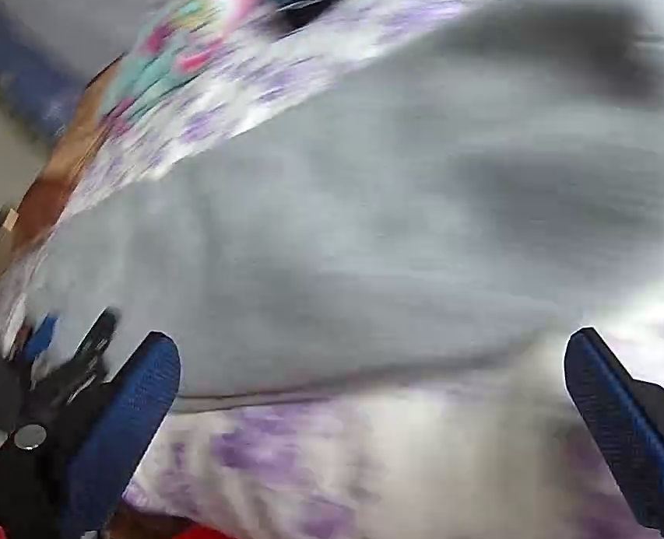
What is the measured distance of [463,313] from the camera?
0.506 feet

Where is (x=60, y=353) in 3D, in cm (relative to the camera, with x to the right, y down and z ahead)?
(-25.3, 8.6, 39.1)

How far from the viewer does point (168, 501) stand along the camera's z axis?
0.234 meters

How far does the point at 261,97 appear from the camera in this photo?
0.446 meters

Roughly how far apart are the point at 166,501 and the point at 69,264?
0.326 metres

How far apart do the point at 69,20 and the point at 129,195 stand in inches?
42.58

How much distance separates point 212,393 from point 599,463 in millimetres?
172

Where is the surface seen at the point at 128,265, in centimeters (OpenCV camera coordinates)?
(-16.5, 0.1, 36.3)

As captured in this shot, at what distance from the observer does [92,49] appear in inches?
46.31

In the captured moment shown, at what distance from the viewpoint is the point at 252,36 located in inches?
24.86

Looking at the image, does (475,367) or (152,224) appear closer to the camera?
(475,367)

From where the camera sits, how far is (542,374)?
0.132 m

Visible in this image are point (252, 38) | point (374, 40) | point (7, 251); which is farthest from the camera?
point (7, 251)

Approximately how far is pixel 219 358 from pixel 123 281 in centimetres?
17.5

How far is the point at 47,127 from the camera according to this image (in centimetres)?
161.9

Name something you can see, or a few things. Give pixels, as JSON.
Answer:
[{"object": "pants", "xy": [411, 215]}]

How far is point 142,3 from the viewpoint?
1041 millimetres

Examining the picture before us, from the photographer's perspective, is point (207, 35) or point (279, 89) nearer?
point (279, 89)
